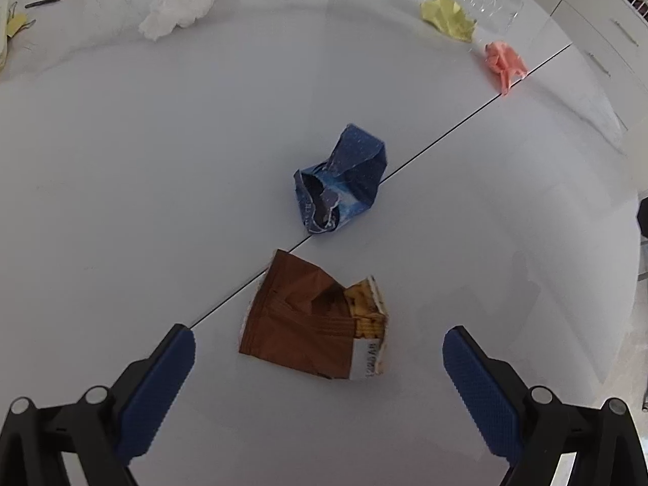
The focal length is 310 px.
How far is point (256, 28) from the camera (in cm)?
20.8
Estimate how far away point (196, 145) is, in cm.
16.8
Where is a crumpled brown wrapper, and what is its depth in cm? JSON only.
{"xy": [303, 322], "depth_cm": 13.1}
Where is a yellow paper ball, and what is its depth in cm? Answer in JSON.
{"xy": [448, 14], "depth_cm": 22.3}
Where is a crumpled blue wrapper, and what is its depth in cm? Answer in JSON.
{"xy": [342, 180], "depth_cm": 15.1}
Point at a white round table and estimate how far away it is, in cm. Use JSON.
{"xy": [69, 221], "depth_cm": 14.5}
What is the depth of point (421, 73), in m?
0.211
